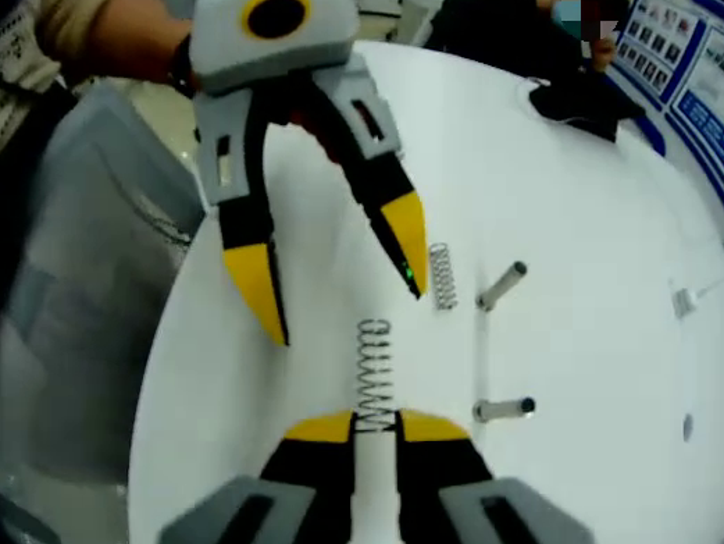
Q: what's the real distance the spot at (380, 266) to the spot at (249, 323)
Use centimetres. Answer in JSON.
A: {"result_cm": 10.8}
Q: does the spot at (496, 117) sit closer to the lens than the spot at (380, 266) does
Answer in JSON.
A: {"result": false}
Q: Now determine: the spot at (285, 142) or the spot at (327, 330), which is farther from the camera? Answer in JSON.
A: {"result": "spot at (285, 142)"}
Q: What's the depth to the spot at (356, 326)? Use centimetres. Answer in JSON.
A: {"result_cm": 20.3}
